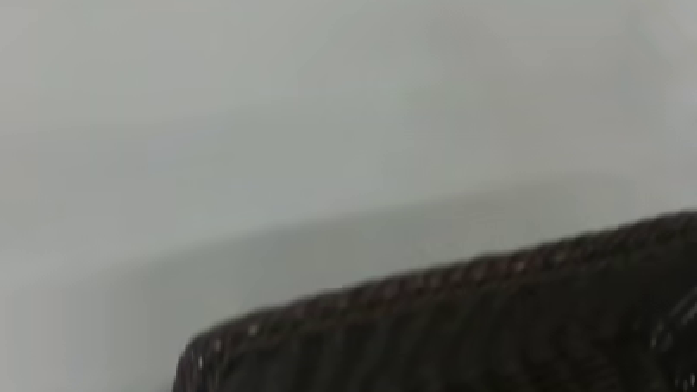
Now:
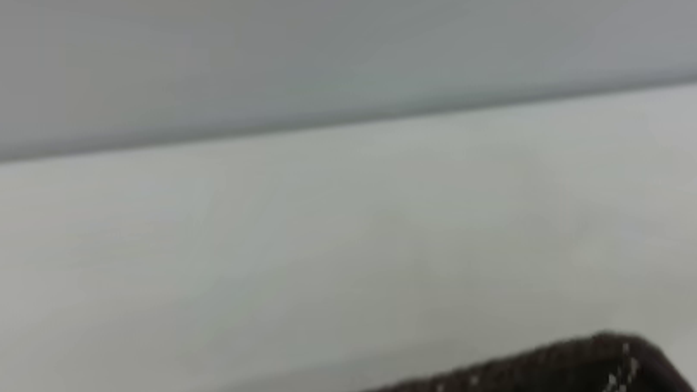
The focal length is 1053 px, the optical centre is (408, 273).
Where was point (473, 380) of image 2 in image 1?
[559, 258]
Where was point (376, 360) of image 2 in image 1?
[433, 212]
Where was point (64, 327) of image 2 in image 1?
[68, 153]
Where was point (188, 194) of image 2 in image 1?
out of view
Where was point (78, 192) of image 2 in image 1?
out of view
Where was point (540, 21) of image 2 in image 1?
out of view
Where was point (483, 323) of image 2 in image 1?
[559, 174]
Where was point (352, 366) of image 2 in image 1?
[405, 219]
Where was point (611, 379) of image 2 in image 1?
out of view
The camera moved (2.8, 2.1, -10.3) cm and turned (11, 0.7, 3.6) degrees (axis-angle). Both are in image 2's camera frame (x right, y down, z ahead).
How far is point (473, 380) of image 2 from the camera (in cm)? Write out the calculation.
In image 1: (559, 258)
Lens distortion: small
Without the rotation = (559, 258) rotated by (-11, -0.7, -3.6) degrees = (553, 453)
Shift in x = 553 - 473 = 80 px
Pixels from centre = 553 - 408 = 145 px
Depth = (focal length * move right - pixels from centre * move ahead) / shift = (1053 * 2.8 - 145 * (-10.3)) / 80 = (2948.4 - (-1493.5)) / 80 = 4441.9 / 80 = 55.5 cm
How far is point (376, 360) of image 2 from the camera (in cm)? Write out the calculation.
In image 1: (433, 212)
Lens distortion: small
Without the rotation = (433, 212) rotated by (-11, -0.7, -3.6) degrees = (423, 414)
Shift in y = 414 - 360 = 54 px
Pixels from centre = 414 - 273 = 141 px
Depth = (focal length * move down - pixels from centre * move ahead) / shift = (1053 * 2.1 - 141 * (-10.3)) / 54 = (2211.3 - (-1452.3)) / 54 = 3663.6 / 54 = 67.8 cm
